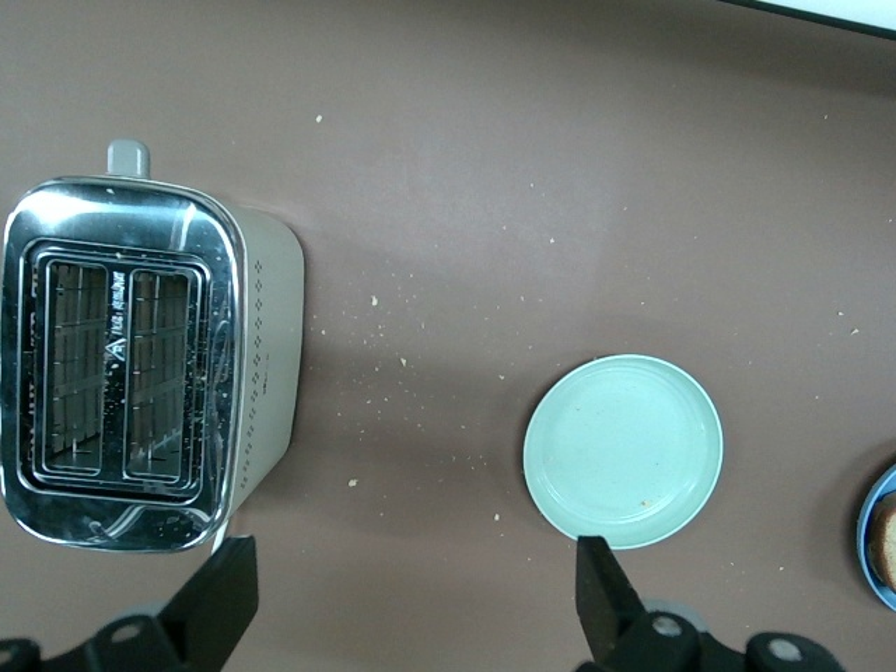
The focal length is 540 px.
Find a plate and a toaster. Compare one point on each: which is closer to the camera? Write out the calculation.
Plate: pixel (623, 437), depth: about 54.6 cm
Toaster: pixel (150, 311), depth: about 36.1 cm
Comparison: 36.1 < 54.6
Closer to the camera: toaster
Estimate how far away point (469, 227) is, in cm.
52.3
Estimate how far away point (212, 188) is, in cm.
51.1
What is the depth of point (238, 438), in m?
0.368
